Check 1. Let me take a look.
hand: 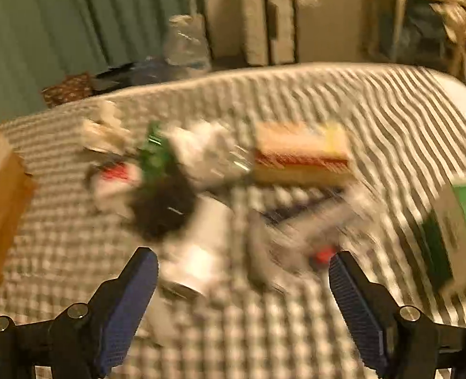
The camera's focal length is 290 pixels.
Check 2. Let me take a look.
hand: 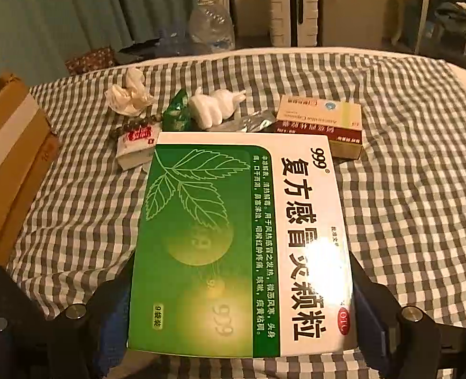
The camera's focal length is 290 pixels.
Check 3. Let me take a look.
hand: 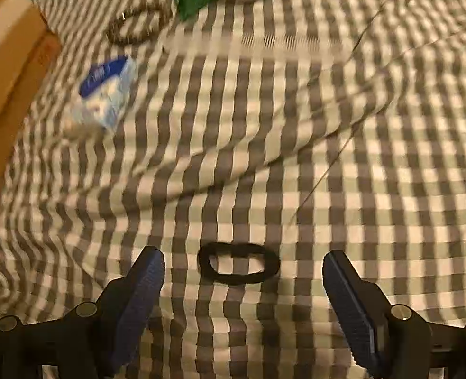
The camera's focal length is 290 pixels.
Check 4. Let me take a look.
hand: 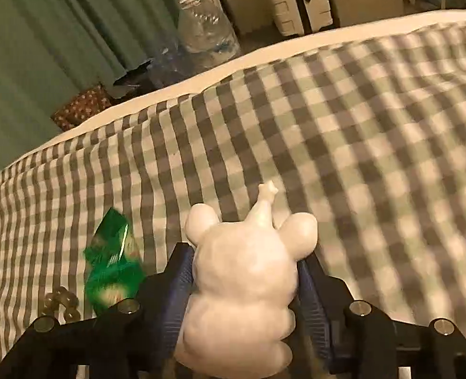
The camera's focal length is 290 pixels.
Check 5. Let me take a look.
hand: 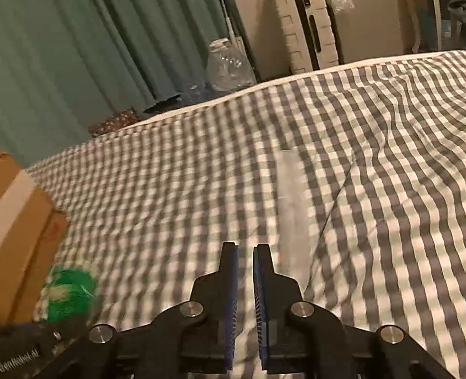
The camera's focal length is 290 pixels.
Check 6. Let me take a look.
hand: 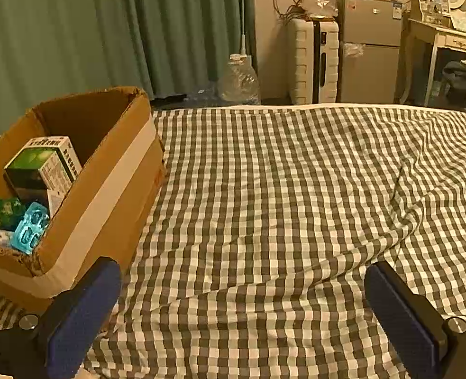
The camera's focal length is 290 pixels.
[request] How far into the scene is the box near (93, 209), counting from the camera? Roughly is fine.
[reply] ~23 centimetres
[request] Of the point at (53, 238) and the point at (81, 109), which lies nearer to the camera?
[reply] the point at (53, 238)
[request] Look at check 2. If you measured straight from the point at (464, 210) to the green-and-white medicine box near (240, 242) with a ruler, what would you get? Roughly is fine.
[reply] ~31 centimetres
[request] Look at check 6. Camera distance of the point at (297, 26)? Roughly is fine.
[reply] ~147 centimetres
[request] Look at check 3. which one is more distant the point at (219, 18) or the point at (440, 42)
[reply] the point at (219, 18)
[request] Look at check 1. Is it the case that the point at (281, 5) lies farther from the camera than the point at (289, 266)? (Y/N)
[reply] Y
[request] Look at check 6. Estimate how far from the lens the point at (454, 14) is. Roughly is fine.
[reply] ~134 centimetres
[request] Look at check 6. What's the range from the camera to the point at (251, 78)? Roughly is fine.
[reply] ~159 centimetres
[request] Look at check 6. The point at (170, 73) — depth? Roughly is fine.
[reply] ~212 centimetres
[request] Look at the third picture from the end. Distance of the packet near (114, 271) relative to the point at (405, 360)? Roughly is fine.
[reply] ~13 centimetres
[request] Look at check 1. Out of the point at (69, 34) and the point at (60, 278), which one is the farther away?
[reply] the point at (69, 34)
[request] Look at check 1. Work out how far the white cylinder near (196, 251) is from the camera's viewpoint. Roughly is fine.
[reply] ~28 centimetres
